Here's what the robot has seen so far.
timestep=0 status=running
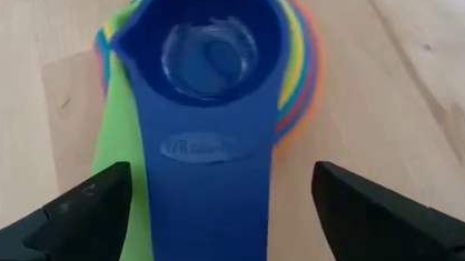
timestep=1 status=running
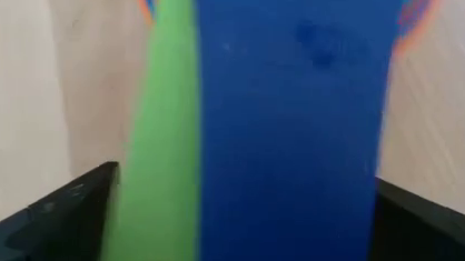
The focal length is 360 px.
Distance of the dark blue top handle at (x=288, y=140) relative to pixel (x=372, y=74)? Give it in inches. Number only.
0.9
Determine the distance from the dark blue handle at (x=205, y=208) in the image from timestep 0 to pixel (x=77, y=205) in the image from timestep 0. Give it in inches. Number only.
1.8
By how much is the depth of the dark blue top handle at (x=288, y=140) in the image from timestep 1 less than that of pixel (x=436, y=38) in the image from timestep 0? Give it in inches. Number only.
4.7
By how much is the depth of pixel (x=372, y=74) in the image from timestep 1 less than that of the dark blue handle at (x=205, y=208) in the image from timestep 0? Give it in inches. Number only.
1.1
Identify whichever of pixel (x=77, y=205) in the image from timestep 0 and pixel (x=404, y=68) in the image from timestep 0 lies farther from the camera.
pixel (x=404, y=68) in the image from timestep 0
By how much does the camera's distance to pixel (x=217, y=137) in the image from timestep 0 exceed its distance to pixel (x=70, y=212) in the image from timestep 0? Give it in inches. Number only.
1.7
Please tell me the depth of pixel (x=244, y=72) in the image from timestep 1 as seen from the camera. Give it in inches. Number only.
3.1
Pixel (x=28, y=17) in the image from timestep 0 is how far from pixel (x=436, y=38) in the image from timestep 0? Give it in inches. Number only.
9.3
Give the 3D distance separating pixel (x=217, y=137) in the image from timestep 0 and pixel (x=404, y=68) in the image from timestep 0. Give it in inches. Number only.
5.1
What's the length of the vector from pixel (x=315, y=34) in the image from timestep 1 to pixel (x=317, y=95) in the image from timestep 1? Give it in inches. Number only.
0.5
